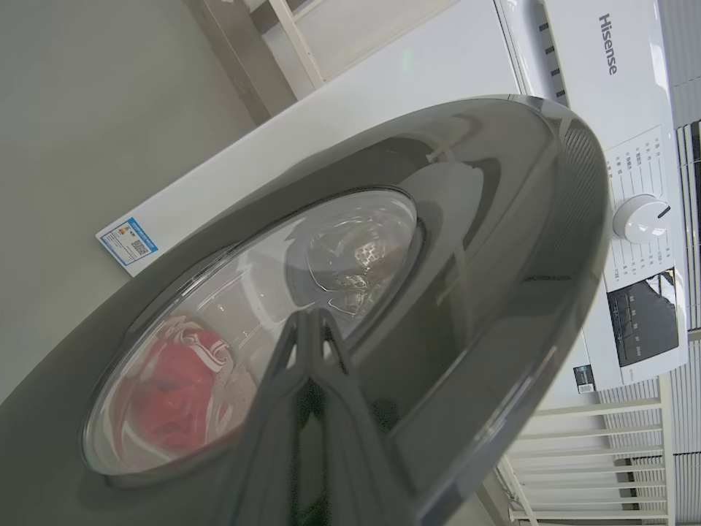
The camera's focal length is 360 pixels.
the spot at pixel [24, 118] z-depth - 499 millimeters.
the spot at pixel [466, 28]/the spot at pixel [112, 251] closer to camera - The spot at pixel [466, 28].
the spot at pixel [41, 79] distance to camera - 534 millimeters.
